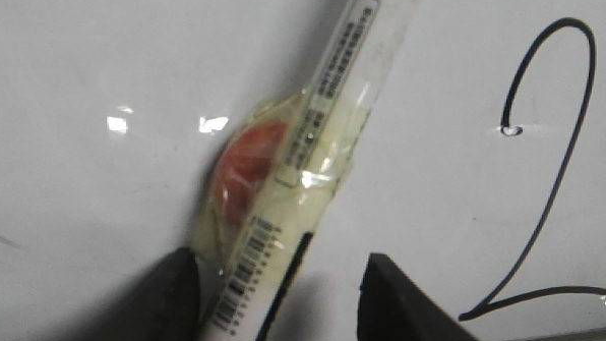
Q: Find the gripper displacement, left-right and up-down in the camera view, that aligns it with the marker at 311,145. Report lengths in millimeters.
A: 7 mm right and 37 mm up
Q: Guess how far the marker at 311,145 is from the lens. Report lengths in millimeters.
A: 100 mm
